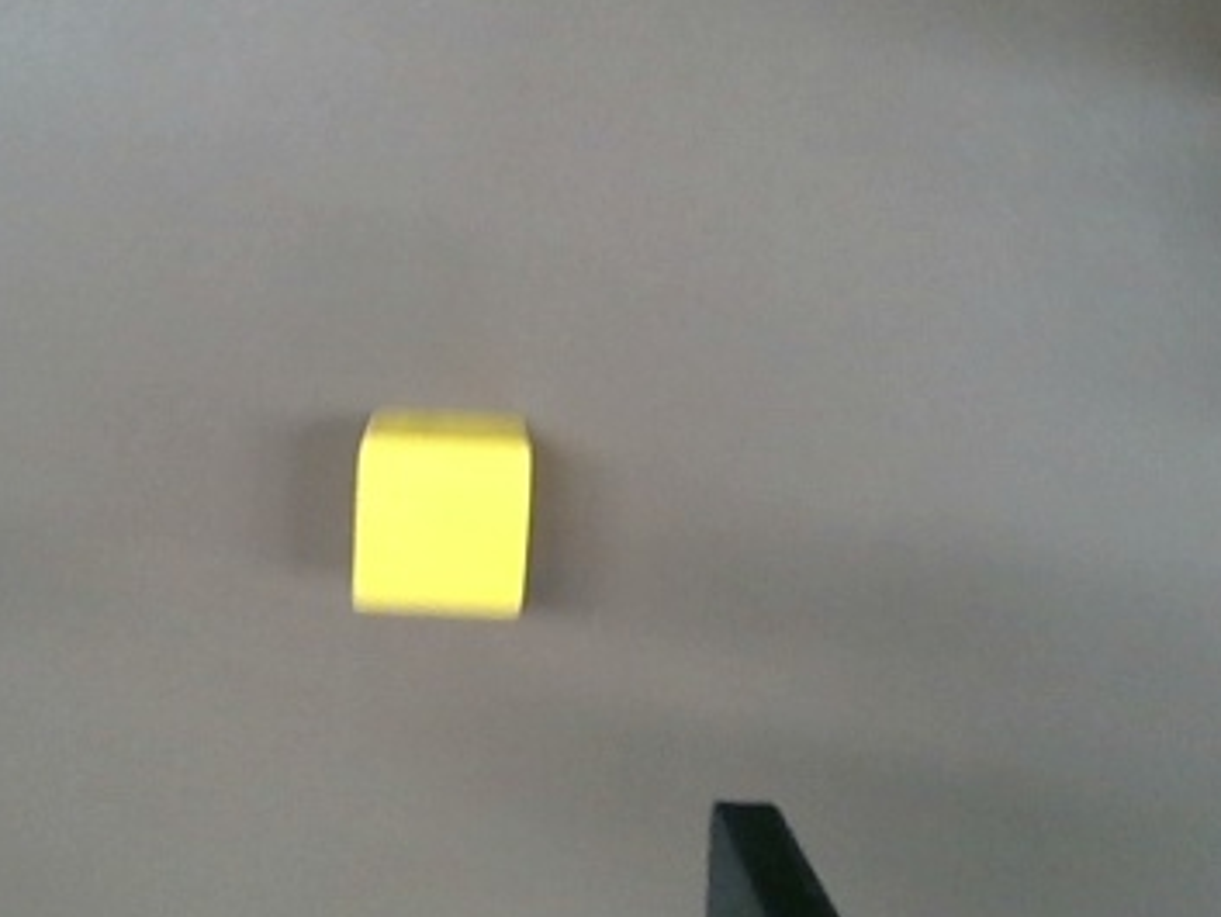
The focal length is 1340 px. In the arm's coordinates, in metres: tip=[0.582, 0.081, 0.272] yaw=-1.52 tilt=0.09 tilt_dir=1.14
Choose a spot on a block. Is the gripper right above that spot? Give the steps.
Block: pixel (444, 513)
Spot straight below the gripper: (432, 495)
Error right in the picture ≈ 0.003 m
Error up in the picture ≈ -0.005 m
Picture right, in the arm's axes = (cos(yaw), sin(yaw)) = (cos(-1.52), sin(-1.52)) = (0.051, -0.999)
Picture up, in the arm's axes = (-sin(yaw), cos(yaw)) = (0.999, 0.051)
Move = error right × picture right + error up × picture up = 0.003 × (0.051, -0.999) + (-0.005) × (0.999, 0.051) = (-0.005, -0.003) m
Goal = tip + move = (0.582, 0.081) + (-0.005, -0.003) = (0.577, 0.078) m
Distance to move = √((-0.005)² + (-0.003)²) = 0.006 m
Lined up (within 0.02 m)? 0.006 < 0.02, so yes
